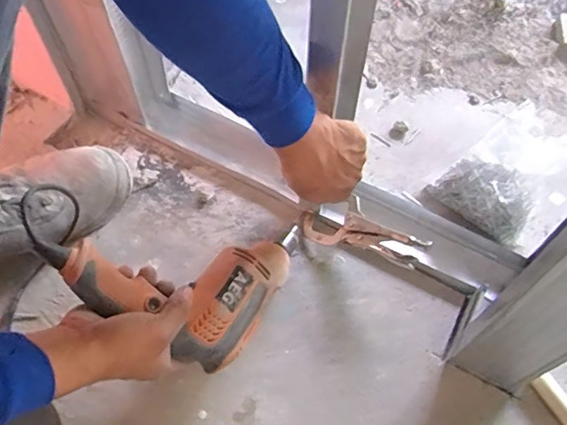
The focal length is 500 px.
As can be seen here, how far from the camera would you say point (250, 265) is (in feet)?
1.769

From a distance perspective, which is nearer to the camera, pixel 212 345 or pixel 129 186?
pixel 212 345

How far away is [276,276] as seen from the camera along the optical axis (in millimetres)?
558

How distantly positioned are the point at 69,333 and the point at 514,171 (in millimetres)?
554

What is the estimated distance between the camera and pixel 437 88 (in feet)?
2.539

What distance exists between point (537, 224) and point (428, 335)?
8.67 inches

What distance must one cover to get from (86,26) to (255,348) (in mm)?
433

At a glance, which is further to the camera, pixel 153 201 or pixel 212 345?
pixel 153 201

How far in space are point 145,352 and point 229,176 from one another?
0.312m

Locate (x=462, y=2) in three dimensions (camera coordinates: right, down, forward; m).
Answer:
(0.311, -0.365, 0.862)

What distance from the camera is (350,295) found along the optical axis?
60.1 cm

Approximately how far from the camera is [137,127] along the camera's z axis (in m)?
0.727

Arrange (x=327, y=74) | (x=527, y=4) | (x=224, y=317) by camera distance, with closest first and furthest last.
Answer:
(x=327, y=74)
(x=224, y=317)
(x=527, y=4)

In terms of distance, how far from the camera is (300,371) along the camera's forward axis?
556 mm

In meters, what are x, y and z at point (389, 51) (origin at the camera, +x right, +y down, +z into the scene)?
(0.173, -0.263, 0.810)

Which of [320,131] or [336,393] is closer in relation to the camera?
[320,131]

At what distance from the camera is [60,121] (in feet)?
2.442

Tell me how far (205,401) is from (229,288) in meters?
0.135

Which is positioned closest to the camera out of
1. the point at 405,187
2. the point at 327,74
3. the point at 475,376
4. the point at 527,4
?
the point at 327,74

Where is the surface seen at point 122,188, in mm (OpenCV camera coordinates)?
(-208, -31, 642)

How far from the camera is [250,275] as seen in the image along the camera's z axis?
53.2 cm

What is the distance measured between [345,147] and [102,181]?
1.027 ft

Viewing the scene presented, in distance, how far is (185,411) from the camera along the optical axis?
0.536 meters
